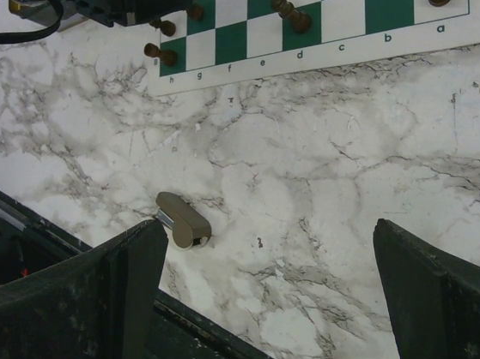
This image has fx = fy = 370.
> what's the side-to-side gap from the fingers to the board @ (327, 14)
No need to be exact.
right: 44 millimeters
> Would the hand remain short of the board @ (327, 14) following a 400 millimeters forward move along its axis? Yes or no?
no
